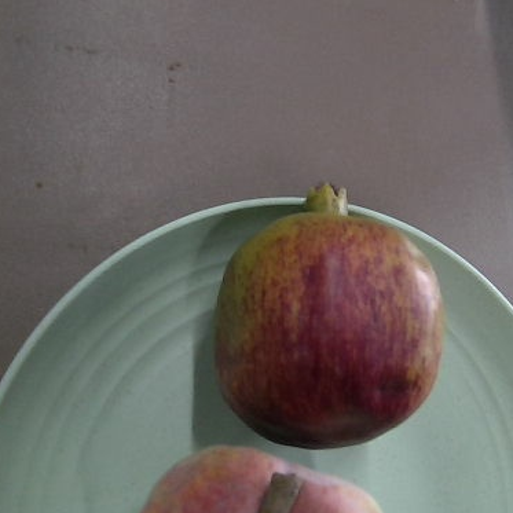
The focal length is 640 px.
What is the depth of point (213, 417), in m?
0.230
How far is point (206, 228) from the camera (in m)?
0.225
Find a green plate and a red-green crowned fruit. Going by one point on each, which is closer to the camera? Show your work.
Green plate: at (106, 396), depth ≈ 21.4 cm
Red-green crowned fruit: at (329, 315), depth ≈ 17.9 cm
Comparison: 17.9 < 21.4
Answer: red-green crowned fruit
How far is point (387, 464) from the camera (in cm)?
24.9
